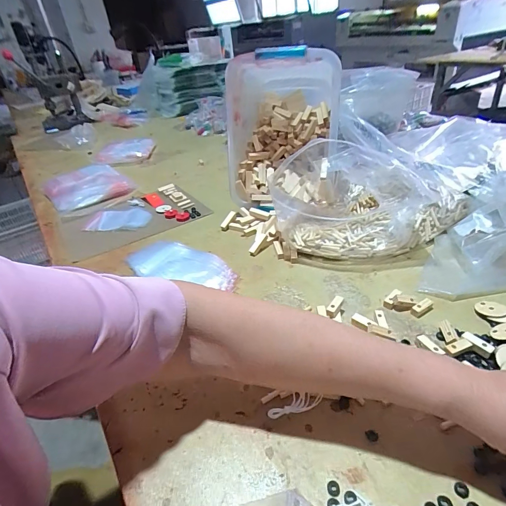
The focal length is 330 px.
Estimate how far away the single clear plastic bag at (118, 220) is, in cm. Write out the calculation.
Endpoints: (87, 222), (151, 218)
Physical size: about 13.8 cm
Apparent size = sqrt((151 - 87)^2 + (222 - 218)^2) = 64 px
Depth = focal length * physical size / apparent size = 330 * 13.8 / 64 = 71.2 cm
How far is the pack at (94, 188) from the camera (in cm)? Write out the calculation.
Endpoints: (48, 199), (123, 175)
Physical size: about 19.8 cm
Apparent size = sqrt((123 - 48)^2 + (199 - 175)^2) = 79 px
Depth = focal length * physical size / apparent size = 330 * 19.8 / 79 = 82.7 cm
